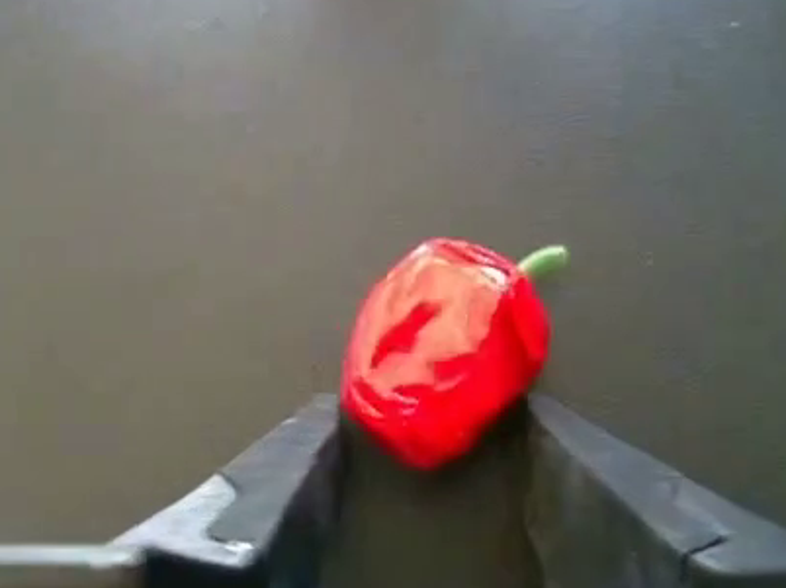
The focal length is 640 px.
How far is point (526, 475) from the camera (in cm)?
10.3
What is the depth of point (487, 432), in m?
0.11
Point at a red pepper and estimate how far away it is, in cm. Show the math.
Pixel: (446, 348)
Opposite edges: (422, 468), (469, 242)
Size in pixels = √((469 − 422)² + (468 − 242)²) = 231 px
True size ≈ 3.5 cm
Depth = focal length × true size / size in pixels = 640 × 3.5 / 231 = 9.7 cm
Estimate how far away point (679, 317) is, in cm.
11.0
